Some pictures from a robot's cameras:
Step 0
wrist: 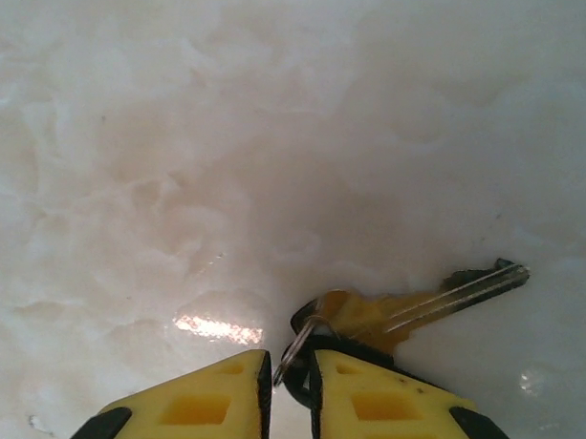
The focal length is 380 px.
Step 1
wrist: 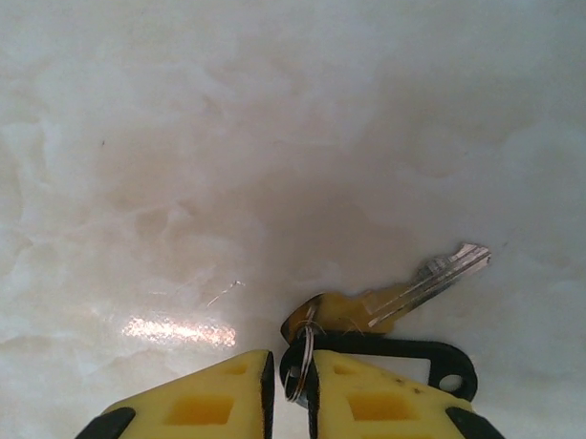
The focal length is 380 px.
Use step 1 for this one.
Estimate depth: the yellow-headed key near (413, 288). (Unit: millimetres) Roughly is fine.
90
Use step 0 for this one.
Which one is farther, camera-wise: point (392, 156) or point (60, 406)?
point (60, 406)
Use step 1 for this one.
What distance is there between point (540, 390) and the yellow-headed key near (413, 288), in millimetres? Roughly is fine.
40
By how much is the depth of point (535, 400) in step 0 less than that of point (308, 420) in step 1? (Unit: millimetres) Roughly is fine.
20
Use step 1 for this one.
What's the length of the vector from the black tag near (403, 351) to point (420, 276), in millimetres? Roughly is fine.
20
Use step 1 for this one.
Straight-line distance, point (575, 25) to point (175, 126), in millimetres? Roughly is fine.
87
